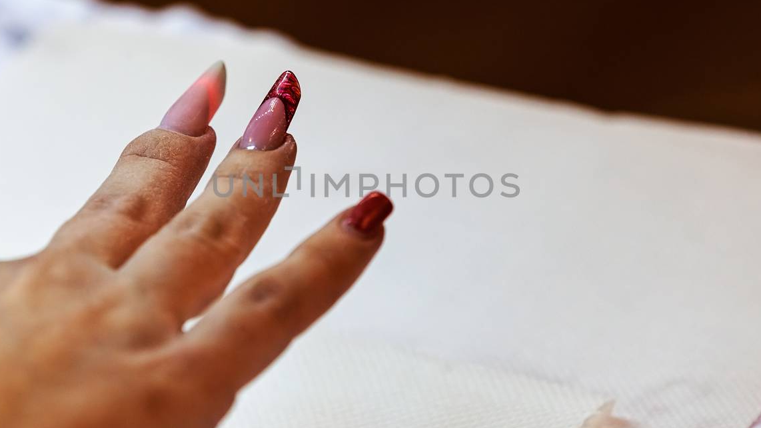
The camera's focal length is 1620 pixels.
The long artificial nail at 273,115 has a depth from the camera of sixteen inches.
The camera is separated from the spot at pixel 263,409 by nineteen inches.
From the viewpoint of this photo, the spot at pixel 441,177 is twenty-three inches away.
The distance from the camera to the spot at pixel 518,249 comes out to twenty-two inches.
